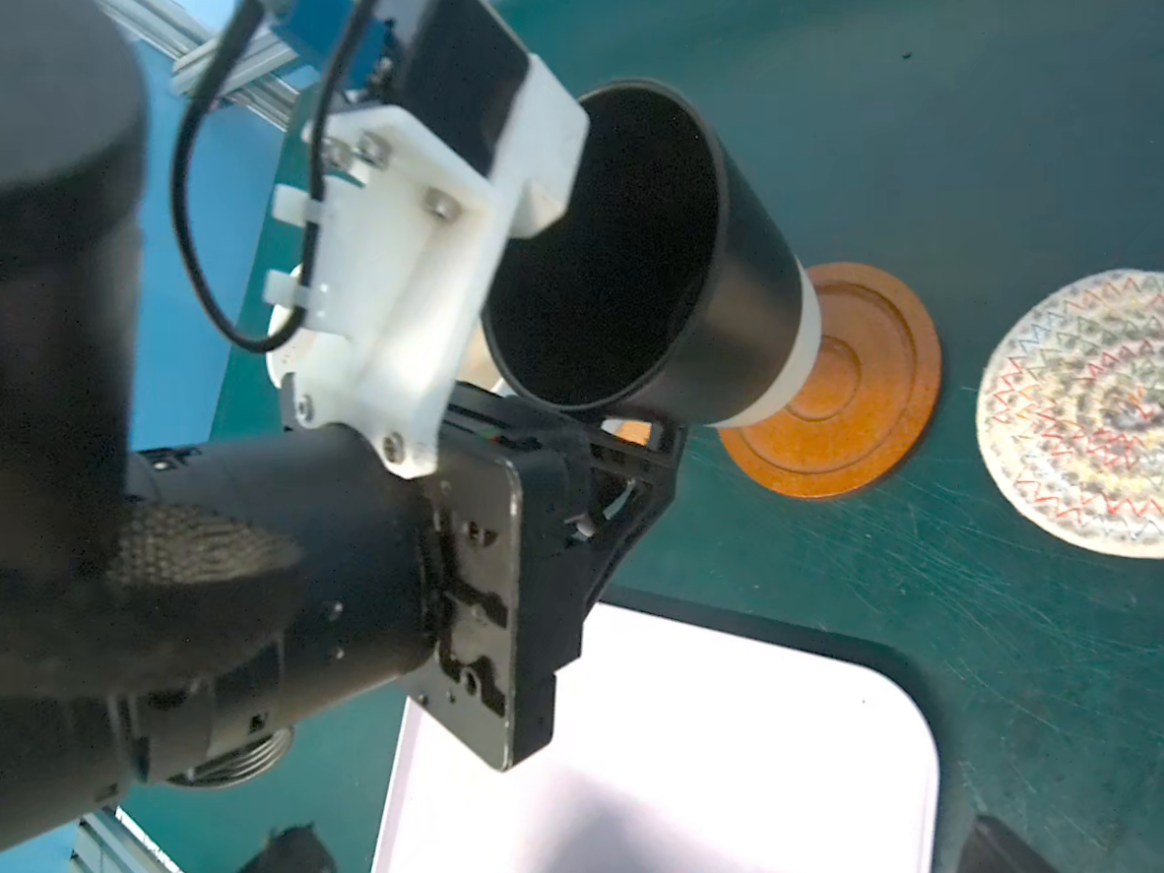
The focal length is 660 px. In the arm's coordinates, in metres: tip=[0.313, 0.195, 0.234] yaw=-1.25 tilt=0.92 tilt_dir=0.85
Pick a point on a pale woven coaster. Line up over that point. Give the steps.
Pale woven coaster: pixel (1154, 411)
Where the gripper would land: (914, 748)
Gap right in the picture ≈ 0.099 m
Gap up in the picture ≈ 0.116 m
Picture right, in the arm's axes = (cos(yaw), sin(yaw)) = (cos(-1.25), sin(-1.25)) = (0.315, -0.949)
Picture up, in the arm's axes = (-sin(yaw), cos(yaw)) = (0.949, 0.315)
Move = gap right × picture right + gap up × picture up = 0.099 × (0.315, -0.949) + 0.116 × (0.949, 0.315) = (0.141, -0.057) m
Goal = tip + move = (0.313, 0.195) + (0.141, -0.057) = (0.454, 0.138) m
Distance to move = √(0.141² + (-0.057)²) = 0.152 m
Lined up already (within 0.02 m)? 0.152 ≥ 0.02, so no
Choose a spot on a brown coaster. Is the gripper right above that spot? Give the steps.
Brown coaster: pixel (873, 387)
Where the gripper would land: (914, 748)
Gap right in the picture ≈ 0.001 m
Gap up in the picture ≈ 0.148 m
Picture right, in the arm's axes = (cos(yaw), sin(yaw)) = (cos(-1.25), sin(-1.25)) = (0.315, -0.949)
Picture up, in the arm's axes = (-sin(yaw), cos(yaw)) = (0.949, 0.315)
Move = gap right × picture right + gap up × picture up = 0.001 × (0.315, -0.949) + 0.148 × (0.949, 0.315) = (0.141, 0.046) m
Goal = tip + move = (0.313, 0.195) + (0.141, 0.046) = (0.454, 0.241) m
Distance to move = √(0.141² + 0.046²) = 0.148 m
Lined up (within 0.02 m)? 0.148 ≥ 0.02, so no
